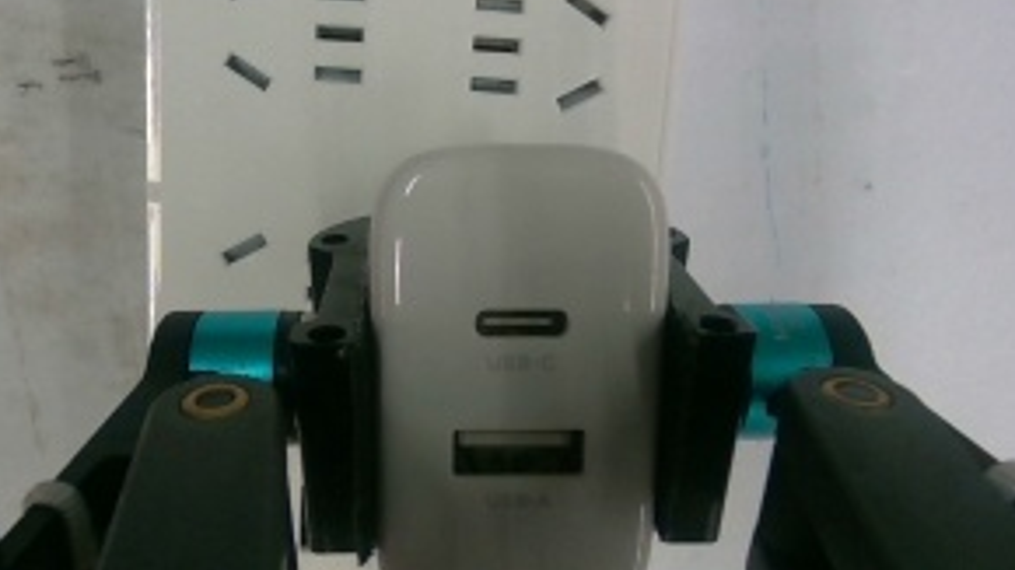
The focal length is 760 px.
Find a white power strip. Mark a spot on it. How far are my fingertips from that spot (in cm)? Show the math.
Where the fingertips would meet: at (489, 365), depth ≈ 11.2 cm
White power strip: at (383, 33), depth ≈ 12.2 cm
Ahead = object depth − fingertip depth = 12.2 − 11.2 = 1.0 cm
Right of the fingertips ≈ -1.6 cm
Down from the fingertips ≈ -5.3 cm
Straight-line distance = √(ahead² + right² + down²) = √(1.0² + (-1.6)² + (-5.3)²) = 5.6 cm
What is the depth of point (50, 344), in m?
0.16
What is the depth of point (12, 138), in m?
0.15
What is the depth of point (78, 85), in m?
0.15
